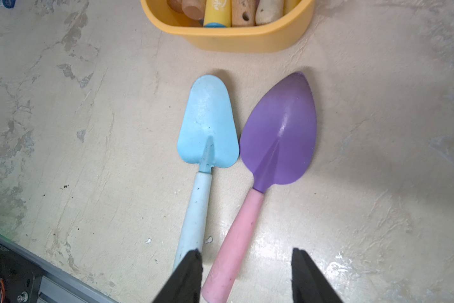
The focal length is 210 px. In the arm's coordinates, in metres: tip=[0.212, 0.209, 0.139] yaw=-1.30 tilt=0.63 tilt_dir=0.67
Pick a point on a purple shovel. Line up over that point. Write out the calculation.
Purple shovel: at (278, 131)
Going straight down, the gripper lands at: (280, 211)
Offset right in the image ≈ 0.000 m
Offset up in the image ≈ 0.075 m
Image right, in the arm's axes = (cos(yaw), sin(yaw)) = (cos(-1.30), sin(-1.30)) = (0.267, -0.964)
Image up, in the arm's axes = (-sin(yaw), cos(yaw)) = (0.964, 0.267)
Move = offset right · image right + offset up · image up = 0.000 · (0.267, -0.964) + 0.075 · (0.964, 0.267) = (0.072, 0.020) m
New position = tip + move = (0.212, 0.209) + (0.072, 0.020) = (0.284, 0.229) m
Length of the move = √(0.072² + 0.020²) = 0.075 m
Lined up to begin with (within 0.02 m)? 0.075 ≥ 0.02, so no
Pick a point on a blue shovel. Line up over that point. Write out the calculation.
Blue shovel: at (208, 125)
Going straight down, the gripper lands at: (280, 211)
Offset right in the image ≈ -0.078 m
Offset up in the image ≈ 0.085 m
Image right, in the arm's axes = (cos(yaw), sin(yaw)) = (cos(-1.30), sin(-1.30)) = (0.267, -0.964)
Image up, in the arm's axes = (-sin(yaw), cos(yaw)) = (0.964, 0.267)
Move = offset right · image right + offset up · image up = -0.078 · (0.267, -0.964) + 0.085 · (0.964, 0.267) = (0.061, 0.098) m
New position = tip + move = (0.212, 0.209) + (0.061, 0.098) = (0.273, 0.307) m
Length of the move = √(0.061² + 0.098²) = 0.115 m
Lined up to begin with (within 0.02 m)? 0.115 ≥ 0.02, so no
